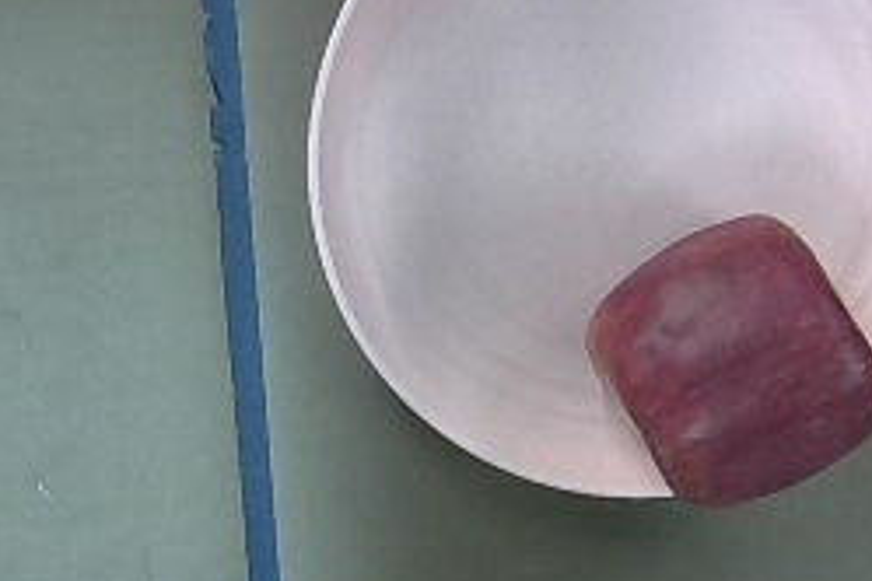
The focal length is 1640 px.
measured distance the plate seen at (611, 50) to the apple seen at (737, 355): 10 cm
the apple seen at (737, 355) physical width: 6 cm
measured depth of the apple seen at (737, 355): 43 cm
